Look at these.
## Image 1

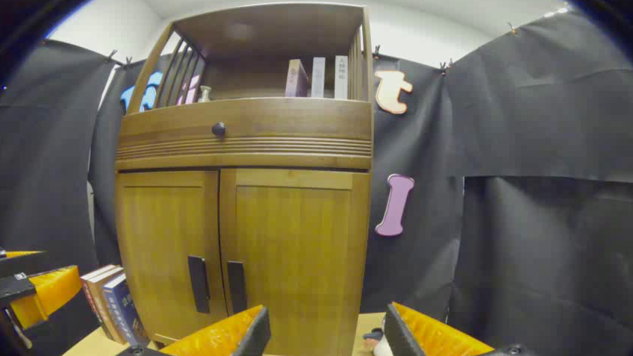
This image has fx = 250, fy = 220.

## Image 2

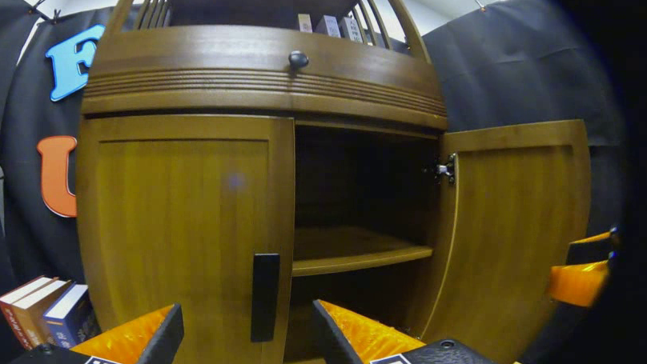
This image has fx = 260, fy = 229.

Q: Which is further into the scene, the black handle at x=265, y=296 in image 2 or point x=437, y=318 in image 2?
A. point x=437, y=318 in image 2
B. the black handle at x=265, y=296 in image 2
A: A
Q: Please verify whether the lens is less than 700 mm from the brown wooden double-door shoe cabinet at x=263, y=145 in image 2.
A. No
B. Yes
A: B
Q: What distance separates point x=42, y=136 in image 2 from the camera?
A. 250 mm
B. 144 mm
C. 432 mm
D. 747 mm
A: C
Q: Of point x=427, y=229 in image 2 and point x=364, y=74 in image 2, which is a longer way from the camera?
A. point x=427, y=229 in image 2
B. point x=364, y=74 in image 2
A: A
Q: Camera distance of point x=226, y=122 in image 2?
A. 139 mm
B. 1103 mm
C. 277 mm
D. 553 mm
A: C
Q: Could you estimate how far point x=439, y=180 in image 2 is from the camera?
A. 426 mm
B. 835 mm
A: A
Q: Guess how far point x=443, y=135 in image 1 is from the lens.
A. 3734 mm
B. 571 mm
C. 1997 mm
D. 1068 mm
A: D
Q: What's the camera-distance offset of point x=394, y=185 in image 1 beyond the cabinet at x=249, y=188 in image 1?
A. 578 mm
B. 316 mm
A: A
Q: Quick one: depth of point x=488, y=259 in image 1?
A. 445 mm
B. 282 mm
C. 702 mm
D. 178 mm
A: C
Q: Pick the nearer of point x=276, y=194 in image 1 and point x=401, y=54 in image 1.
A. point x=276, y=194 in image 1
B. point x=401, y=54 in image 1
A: A
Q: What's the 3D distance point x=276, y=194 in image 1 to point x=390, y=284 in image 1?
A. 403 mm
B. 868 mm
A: B
